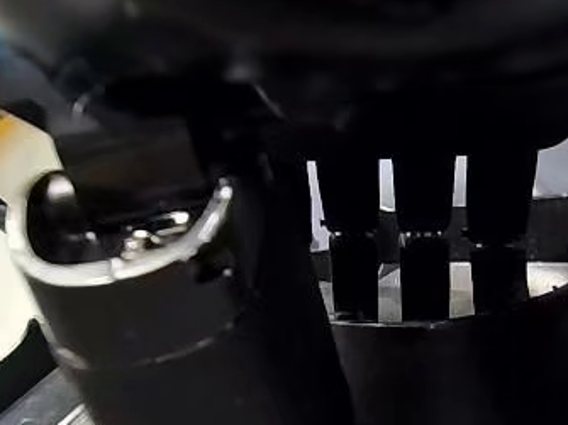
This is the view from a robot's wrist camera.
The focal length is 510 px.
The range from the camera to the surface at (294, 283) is 6.2 cm.
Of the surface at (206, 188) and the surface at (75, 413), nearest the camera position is the surface at (206, 188).
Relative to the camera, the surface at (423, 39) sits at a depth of 5.2 cm.
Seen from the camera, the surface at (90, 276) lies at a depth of 5.7 cm.
